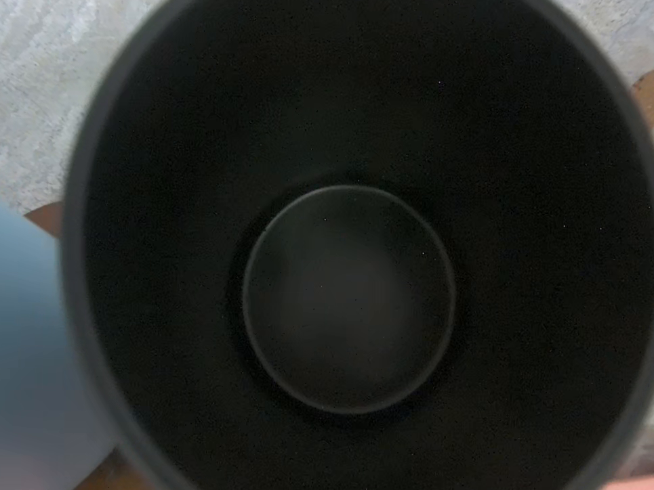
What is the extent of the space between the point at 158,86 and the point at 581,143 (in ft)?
0.215

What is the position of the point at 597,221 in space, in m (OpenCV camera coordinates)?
(0.043, -0.003, 0.069)

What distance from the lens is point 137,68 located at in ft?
0.211

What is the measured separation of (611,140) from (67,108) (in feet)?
0.688

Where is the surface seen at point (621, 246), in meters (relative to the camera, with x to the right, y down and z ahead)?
(0.043, 0.000, 0.064)

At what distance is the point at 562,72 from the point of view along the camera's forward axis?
0.067m

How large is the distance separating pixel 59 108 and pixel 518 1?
19.9cm

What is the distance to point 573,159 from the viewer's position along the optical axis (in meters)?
0.072

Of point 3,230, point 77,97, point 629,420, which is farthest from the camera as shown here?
point 77,97

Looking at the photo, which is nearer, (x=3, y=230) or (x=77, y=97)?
(x=3, y=230)

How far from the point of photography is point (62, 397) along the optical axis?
0.103 m

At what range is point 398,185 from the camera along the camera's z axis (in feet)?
0.414

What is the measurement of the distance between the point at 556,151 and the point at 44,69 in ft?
0.716

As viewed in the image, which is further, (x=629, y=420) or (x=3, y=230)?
(x=3, y=230)

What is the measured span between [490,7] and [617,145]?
1.07 inches

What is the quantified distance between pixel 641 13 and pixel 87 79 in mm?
247

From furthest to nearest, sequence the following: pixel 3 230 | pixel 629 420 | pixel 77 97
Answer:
1. pixel 77 97
2. pixel 3 230
3. pixel 629 420

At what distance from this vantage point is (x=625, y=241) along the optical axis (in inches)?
2.49

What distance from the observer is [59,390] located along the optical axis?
0.332 ft

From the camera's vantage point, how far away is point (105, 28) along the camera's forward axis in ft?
0.697

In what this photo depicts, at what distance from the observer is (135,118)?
0.224 ft

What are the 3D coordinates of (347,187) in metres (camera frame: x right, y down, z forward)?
(0.006, -0.016, 0.133)

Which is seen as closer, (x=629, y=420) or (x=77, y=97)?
(x=629, y=420)
